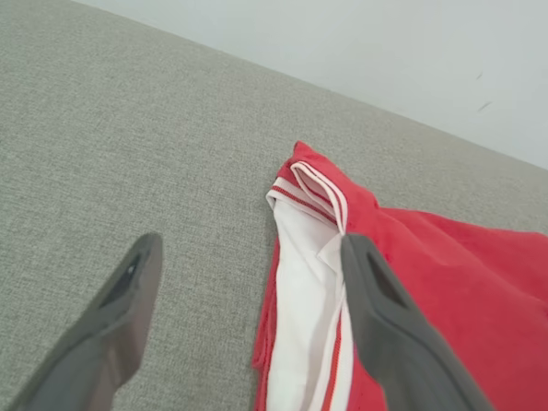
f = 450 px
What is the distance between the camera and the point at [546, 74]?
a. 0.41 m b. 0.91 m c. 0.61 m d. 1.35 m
c.
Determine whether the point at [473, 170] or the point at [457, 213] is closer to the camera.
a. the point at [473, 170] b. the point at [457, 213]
b.
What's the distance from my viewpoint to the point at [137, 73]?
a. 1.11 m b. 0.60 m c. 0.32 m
c.
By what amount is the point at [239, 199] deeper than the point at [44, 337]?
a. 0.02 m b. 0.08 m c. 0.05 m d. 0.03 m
b.
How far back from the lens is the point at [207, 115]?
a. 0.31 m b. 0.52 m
a.
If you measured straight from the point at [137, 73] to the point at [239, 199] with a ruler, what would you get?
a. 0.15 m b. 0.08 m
a.
